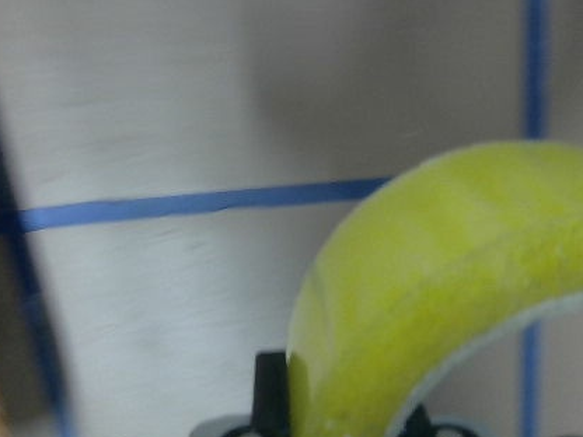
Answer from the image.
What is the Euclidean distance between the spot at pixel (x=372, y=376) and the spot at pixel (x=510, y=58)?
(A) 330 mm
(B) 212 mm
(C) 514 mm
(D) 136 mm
(B)
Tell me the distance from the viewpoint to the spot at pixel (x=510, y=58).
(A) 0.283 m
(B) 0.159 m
(A)
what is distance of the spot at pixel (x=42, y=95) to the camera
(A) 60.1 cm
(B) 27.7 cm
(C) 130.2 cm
(B)
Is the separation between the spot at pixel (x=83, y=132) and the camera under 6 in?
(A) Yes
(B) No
(B)
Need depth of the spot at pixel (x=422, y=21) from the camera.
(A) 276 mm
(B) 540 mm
(A)
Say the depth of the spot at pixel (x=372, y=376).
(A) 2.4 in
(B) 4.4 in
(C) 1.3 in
(B)
